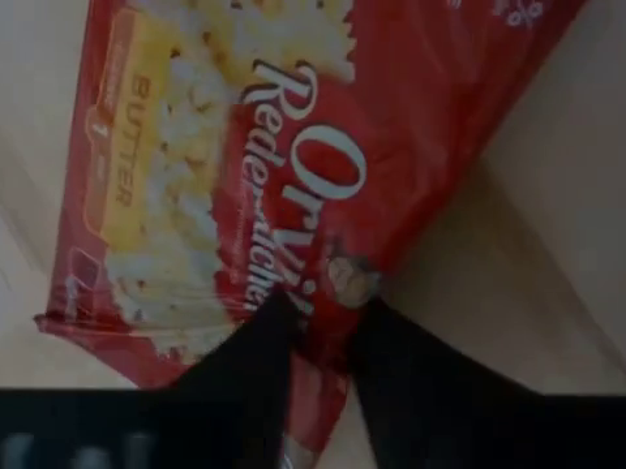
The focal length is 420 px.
Question: i need the depth for pixel (594,364)
I need it in meters. No need to be exact. Tell me briefly.
Answer: The depth is 0.10 m.

Question: does pixel (504,176) sit closer to the lens than pixel (518,63) does
Answer: no

Question: Depth reading at pixel (471,185), in meters? No need to be exact. Tell me briefly.
Answer: Roughly 0.10 m.

Question: does the camera sit more than 0.2 m from pixel (174,175)
Answer: no

Question: Pixel (517,361) — depth, in meters? No need to be exact. Tell me briefly.
Answer: About 0.10 m.

Question: Distance of pixel (230,48) from the lens, in meters? No need to be exact. Tell me briefly.
Answer: It's roughly 0.09 m from the lens.

Question: Using depth, how far is pixel (471,185) from pixel (518,63), in meters? No need to be exact. Tell me briefly.
Answer: It's about 0.03 m.

